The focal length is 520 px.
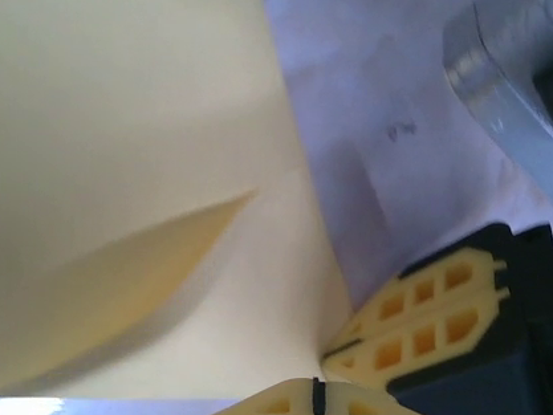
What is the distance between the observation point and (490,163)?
216mm

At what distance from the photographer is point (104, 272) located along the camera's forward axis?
0.120 metres

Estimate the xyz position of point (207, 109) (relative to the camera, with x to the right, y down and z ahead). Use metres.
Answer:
(-0.017, -0.024, 0.132)

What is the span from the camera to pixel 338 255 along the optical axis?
16.6 cm

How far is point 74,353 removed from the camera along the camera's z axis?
0.118 m

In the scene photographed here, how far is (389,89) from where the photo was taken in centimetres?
17.1

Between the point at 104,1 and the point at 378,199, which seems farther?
the point at 378,199

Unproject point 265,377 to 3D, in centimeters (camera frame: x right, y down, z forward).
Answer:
(-0.3, 5.0, 15.3)

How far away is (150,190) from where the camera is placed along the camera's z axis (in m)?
0.125

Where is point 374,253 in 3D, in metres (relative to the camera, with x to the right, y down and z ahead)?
(0.034, 0.016, 0.177)

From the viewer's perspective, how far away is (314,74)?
152 millimetres

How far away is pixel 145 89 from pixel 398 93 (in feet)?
0.293

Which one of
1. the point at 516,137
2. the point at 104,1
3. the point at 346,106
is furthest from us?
the point at 346,106

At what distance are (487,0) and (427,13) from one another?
85 millimetres

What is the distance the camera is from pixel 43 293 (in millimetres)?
113

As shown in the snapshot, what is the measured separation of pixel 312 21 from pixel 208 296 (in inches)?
3.21

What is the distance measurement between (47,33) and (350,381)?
4.47 inches

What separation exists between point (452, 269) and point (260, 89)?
0.249 feet

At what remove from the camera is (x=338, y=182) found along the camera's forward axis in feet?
0.533

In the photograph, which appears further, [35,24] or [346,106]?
[346,106]

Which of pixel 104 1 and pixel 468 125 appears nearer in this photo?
pixel 104 1

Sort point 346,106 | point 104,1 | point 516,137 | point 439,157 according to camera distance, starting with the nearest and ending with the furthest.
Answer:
point 516,137 → point 104,1 → point 346,106 → point 439,157
